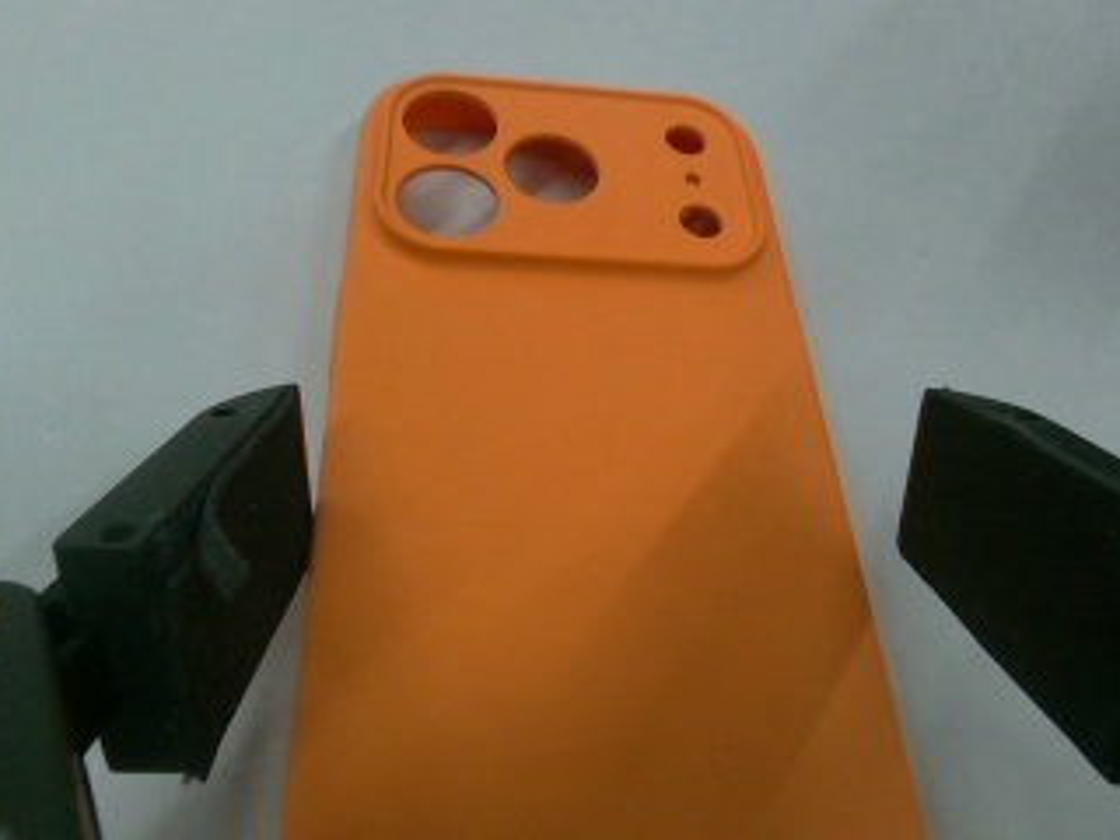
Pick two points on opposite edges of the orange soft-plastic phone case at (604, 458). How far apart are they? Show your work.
Physical span ≈ 6.4 cm
Opposite edges: (323, 458), (831, 458)
Span in pixels = 831 - 323 = 508 px
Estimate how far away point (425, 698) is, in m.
0.08
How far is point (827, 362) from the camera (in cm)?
13.7
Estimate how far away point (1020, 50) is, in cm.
19.3
